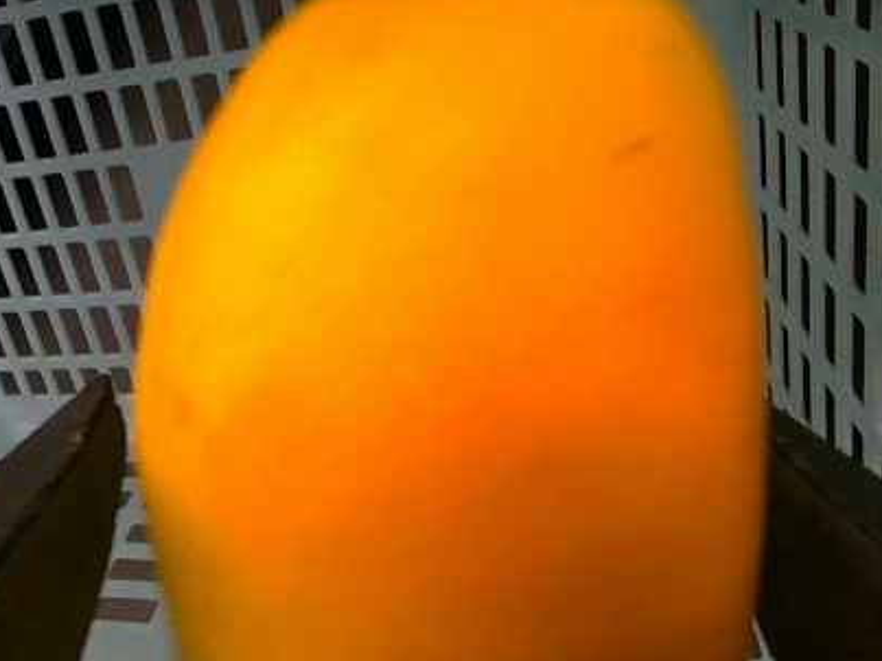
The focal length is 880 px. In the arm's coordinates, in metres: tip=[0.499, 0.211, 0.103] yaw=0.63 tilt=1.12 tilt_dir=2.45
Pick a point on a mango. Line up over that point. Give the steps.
Mango: at (454, 325)
Spot straight below the gripper: (390, 396)
Error right in the image ≈ 0.017 m
Error up in the image ≈ -0.004 m
Image right, in the arm's axes = (cos(yaw), sin(yaw)) = (cos(0.63), sin(0.63)) = (0.808, 0.589)
Image up, in the arm's axes = (-sin(yaw), cos(yaw)) = (-0.589, 0.808)
Move = error right × image right + error up × image up = 0.017 × (0.808, 0.589) + (-0.004) × (-0.589, 0.808) = (0.016, 0.007) m
New position = tip + move = (0.499, 0.211) + (0.016, 0.007) = (0.515, 0.218) m
Length of the move = √(0.016² + 0.007²) = 0.017 m
Lined up to begin with (within 0.02 m)? 0.017 < 0.02, so yes
